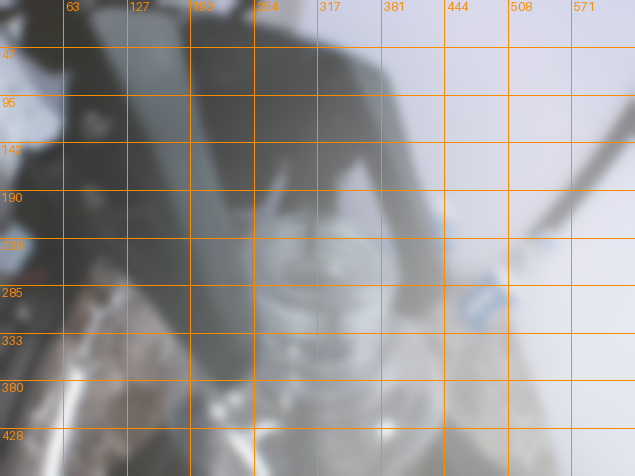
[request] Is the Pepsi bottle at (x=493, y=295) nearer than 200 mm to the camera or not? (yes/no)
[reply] No.
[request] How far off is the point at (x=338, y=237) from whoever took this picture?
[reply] Estimated at 63 mm.
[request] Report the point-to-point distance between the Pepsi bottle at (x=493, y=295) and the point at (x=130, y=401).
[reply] Looks like 425 mm.
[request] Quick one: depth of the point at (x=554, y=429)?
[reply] It's about 423 mm away.
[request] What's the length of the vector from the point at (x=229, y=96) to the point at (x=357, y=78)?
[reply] Roughly 37 mm.
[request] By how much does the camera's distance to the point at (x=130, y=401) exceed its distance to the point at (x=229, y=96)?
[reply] Around 169 mm deeper.
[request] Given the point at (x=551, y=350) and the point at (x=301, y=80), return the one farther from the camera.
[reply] the point at (x=551, y=350)
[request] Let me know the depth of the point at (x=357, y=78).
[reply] Approximately 91 mm.
